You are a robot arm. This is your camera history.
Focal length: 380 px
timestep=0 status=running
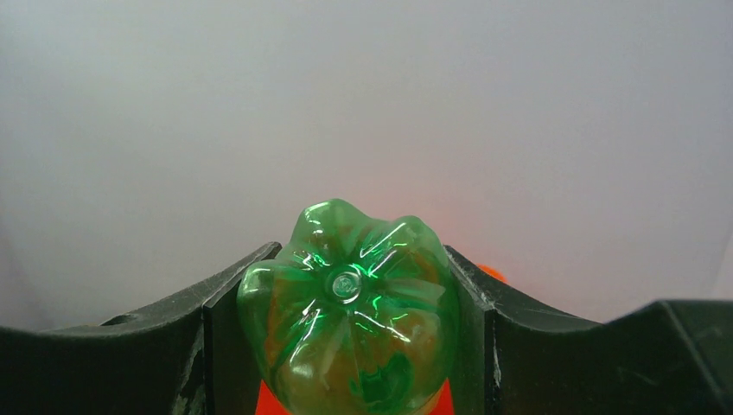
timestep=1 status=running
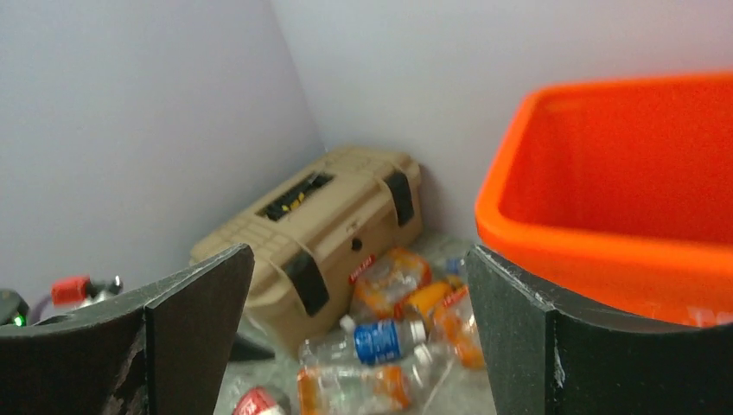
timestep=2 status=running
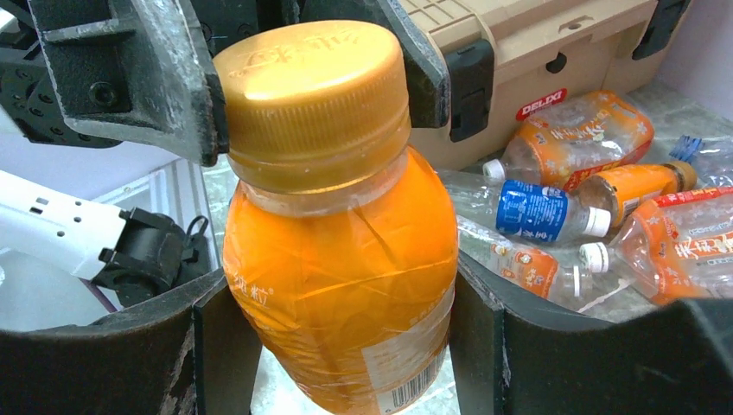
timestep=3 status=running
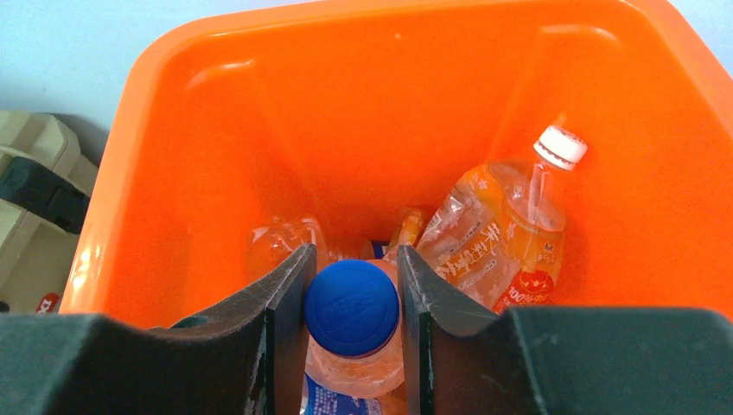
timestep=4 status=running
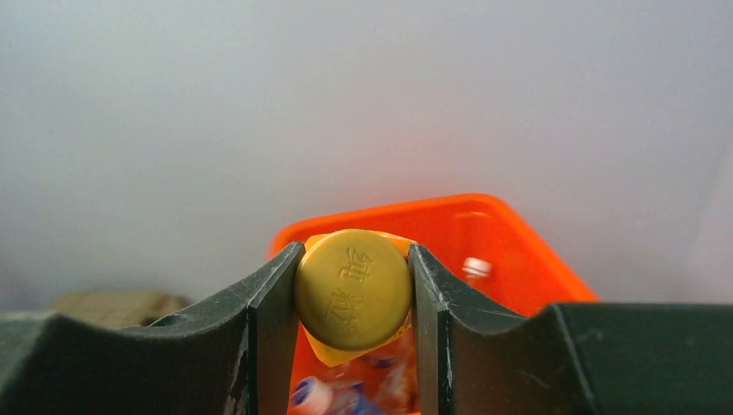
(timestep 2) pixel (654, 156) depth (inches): 19.2
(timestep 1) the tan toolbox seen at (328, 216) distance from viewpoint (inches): 25.7
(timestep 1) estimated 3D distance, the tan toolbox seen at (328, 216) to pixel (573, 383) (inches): 23.4
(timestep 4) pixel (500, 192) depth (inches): 21.9
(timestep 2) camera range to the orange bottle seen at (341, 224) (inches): 2.9
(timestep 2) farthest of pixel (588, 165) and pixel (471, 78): pixel (588, 165)
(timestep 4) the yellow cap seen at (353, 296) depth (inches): 4.7
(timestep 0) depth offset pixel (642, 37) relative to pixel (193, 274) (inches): -9.5
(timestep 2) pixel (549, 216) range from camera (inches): 15.9
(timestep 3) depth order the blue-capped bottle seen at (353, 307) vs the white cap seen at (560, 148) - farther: white cap
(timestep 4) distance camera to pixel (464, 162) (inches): 21.2
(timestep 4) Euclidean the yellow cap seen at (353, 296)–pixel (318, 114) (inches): 17.4
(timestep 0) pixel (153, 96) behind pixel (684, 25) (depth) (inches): 5.8
